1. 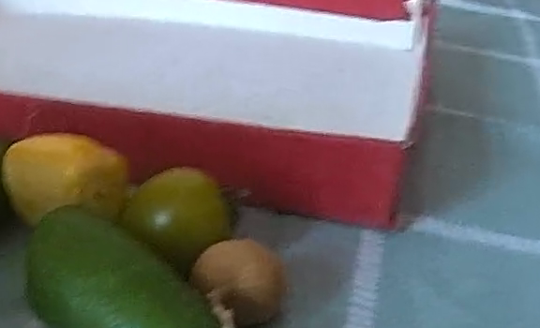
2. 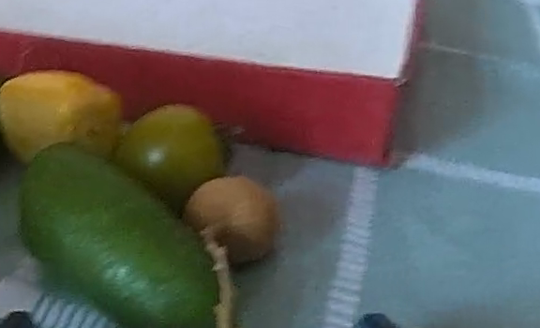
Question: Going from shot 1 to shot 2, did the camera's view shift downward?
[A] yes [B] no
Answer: [A]

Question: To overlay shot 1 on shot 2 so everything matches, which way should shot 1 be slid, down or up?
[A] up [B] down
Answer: [A]

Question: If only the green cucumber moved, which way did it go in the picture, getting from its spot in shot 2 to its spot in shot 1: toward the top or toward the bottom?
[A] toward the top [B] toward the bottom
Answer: [B]

